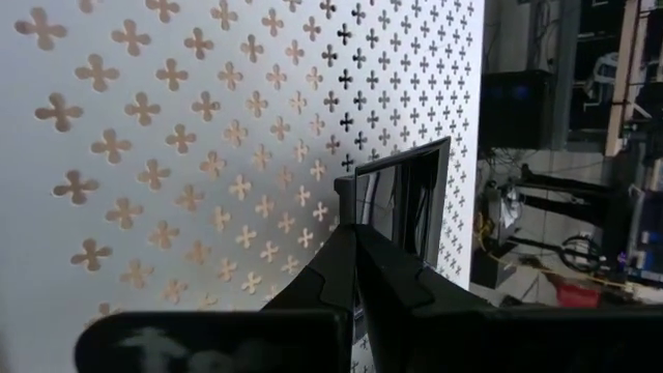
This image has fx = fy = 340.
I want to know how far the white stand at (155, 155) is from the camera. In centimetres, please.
roughly 8.5 cm
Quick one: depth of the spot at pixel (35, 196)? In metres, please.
roughly 0.069 m
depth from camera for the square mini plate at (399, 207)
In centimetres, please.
roughly 13.7 cm
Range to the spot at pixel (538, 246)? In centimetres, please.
roughly 289.3 cm
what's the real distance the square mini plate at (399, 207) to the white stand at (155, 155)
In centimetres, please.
roughly 9.0 cm
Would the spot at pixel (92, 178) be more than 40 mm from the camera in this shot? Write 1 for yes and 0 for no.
1
